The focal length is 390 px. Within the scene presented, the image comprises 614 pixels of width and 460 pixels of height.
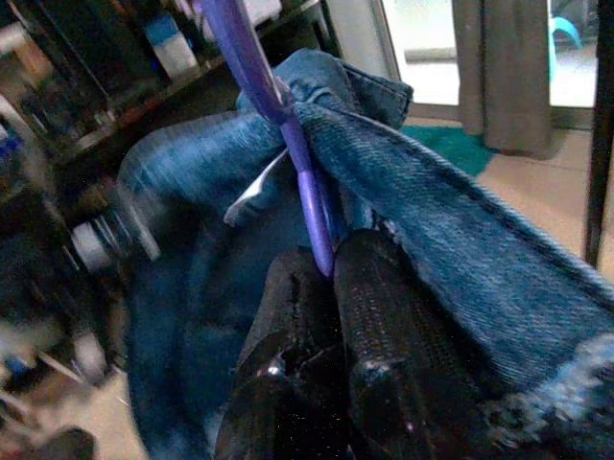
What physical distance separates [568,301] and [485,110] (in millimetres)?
1241

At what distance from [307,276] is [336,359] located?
0.018 meters

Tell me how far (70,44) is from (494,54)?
1094mm

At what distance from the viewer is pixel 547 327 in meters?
0.065

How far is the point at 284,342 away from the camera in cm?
6.1

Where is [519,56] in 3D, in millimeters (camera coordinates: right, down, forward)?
(537, -426, 971)

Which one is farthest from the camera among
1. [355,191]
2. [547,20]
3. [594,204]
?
[547,20]

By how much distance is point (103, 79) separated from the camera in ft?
3.417

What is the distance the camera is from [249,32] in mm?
63

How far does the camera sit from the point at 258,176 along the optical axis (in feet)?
0.349

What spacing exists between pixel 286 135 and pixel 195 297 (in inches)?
2.62

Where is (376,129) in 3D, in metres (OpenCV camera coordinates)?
(0.015, -0.021, 0.085)

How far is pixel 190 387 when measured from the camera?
0.133 metres

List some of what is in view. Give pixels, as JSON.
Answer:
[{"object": "purple hanger", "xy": [304, 196]}]

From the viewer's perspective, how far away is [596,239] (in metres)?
0.574

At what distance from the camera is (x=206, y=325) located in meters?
0.132

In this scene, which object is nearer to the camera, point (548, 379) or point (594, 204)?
point (548, 379)

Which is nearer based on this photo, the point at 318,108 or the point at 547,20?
the point at 318,108
